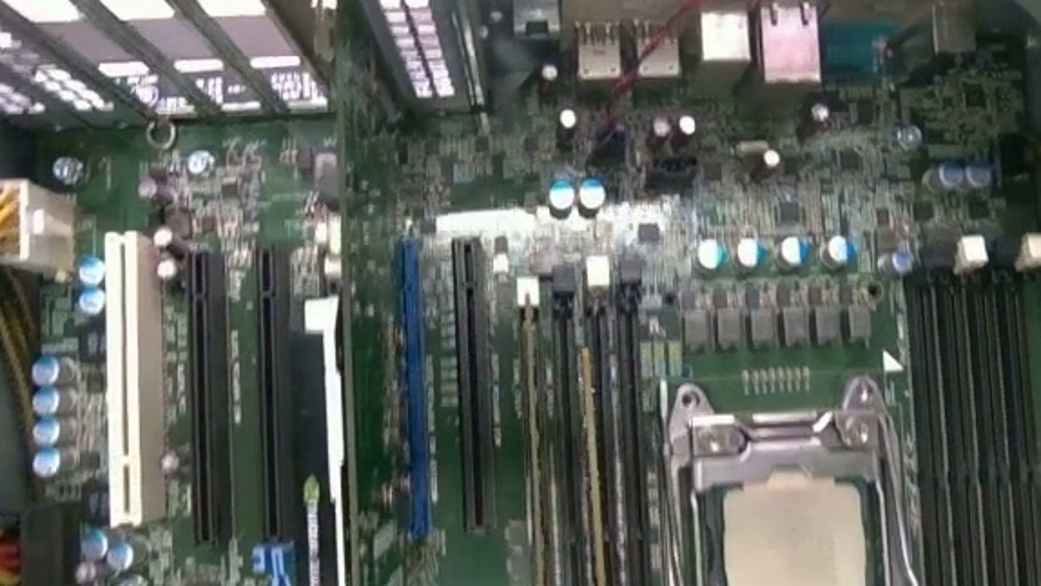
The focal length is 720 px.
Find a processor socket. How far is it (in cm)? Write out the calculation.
Position in the image: (795, 565)
Endpoints: (680, 548), (910, 539)
Apparent size = √((910 − 680)² + (548 − 539)²) = 230 px
Real size ≈ 7.2 cm
Depth = focal length × real size ÷ apparent size = 720 × 7.2 ÷ 230 = 22.5 cm
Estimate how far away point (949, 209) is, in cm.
23.4
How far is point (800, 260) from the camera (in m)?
0.22
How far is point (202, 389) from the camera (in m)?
0.22
